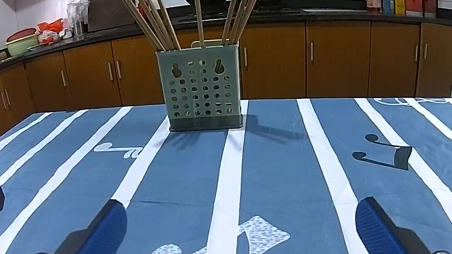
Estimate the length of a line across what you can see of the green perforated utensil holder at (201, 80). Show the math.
True span ≈ 12.8 cm
Edge pixels: (162, 87), (239, 83)
Span in pixels = √((239 − 162)² + (87 − 83)²) = 77 px
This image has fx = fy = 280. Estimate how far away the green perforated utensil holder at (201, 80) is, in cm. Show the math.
Distance from the camera = focal length × true span ÷ span in pixels = 280 × 12.8 ÷ 77 = 46.5 cm
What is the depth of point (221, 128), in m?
0.477
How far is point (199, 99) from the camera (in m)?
0.456
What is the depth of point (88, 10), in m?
1.831
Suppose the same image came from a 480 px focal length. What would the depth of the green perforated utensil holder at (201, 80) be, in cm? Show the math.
Distance from the camera = focal length × true span ÷ span in pixels = 480 × 12.8 ÷ 77 = 79.8 cm
